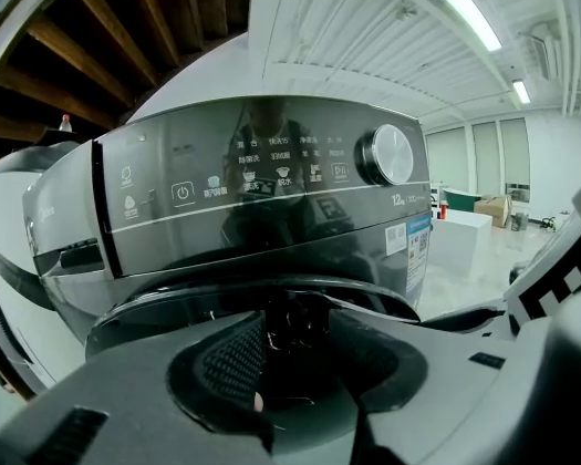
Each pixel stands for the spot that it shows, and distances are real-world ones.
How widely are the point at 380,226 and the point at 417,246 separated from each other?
92 millimetres

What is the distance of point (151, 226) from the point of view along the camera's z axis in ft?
0.397

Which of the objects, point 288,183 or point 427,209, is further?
point 427,209

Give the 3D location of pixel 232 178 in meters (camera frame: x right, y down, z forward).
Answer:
(-0.047, -0.044, 0.130)

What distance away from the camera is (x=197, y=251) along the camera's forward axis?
0.134 m

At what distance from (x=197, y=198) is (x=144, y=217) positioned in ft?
0.172

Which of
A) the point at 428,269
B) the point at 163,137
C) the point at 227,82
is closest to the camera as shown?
the point at 163,137

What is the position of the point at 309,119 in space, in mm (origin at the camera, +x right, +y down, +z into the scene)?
(17, -107, 138)

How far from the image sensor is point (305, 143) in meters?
0.140

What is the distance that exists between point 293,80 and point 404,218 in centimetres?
339.4

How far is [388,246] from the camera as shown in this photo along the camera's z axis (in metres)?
0.184

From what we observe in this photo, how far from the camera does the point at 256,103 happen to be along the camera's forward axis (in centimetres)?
12.5

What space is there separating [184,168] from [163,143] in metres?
0.032

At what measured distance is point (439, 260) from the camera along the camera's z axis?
1.708 m

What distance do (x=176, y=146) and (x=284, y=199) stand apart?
0.104 metres

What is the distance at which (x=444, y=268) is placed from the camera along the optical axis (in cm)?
165.6

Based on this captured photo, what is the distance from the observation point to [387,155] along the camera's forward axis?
148mm

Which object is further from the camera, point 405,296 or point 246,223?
point 405,296

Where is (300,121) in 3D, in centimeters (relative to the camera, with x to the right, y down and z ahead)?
(0.9, -10.2, 13.7)

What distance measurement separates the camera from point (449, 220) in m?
1.605

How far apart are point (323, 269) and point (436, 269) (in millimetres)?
2431

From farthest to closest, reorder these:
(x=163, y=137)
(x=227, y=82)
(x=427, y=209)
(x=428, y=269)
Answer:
1. (x=428, y=269)
2. (x=227, y=82)
3. (x=427, y=209)
4. (x=163, y=137)
